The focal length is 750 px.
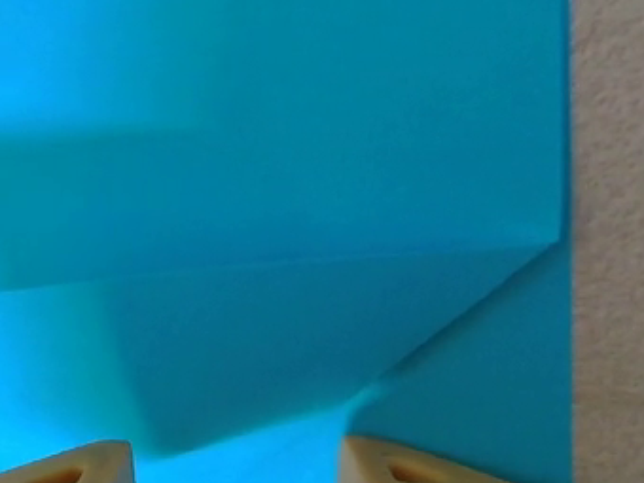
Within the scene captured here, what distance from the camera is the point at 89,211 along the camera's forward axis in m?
0.098

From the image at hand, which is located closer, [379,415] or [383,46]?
[383,46]

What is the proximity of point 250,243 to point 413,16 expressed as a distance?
0.034 meters

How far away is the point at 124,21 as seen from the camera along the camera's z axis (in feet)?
0.257

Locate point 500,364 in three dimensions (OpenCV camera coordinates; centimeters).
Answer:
(1.7, 1.2, 7.6)

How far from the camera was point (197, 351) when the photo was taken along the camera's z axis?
99mm

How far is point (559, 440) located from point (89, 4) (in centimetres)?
6.7

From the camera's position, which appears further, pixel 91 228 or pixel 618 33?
pixel 91 228

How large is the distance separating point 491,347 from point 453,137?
0.072 ft

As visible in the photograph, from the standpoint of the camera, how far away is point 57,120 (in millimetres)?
92

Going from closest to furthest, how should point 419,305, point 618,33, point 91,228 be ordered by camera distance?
point 618,33 → point 419,305 → point 91,228

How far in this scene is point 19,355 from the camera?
125 millimetres

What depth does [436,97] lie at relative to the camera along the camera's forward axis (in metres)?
0.065

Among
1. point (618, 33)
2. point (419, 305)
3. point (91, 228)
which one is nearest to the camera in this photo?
point (618, 33)

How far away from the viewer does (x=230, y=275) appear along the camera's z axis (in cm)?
8.9

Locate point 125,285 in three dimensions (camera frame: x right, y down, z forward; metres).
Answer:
(-0.027, 0.006, 0.101)

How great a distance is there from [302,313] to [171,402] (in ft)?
0.111

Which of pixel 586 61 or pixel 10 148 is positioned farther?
pixel 10 148

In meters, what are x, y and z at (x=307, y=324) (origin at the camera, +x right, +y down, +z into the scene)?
(-0.002, 0.009, 0.086)

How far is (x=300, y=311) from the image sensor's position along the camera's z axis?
86 mm

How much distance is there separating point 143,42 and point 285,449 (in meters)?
0.056

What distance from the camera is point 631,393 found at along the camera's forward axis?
0.230 feet
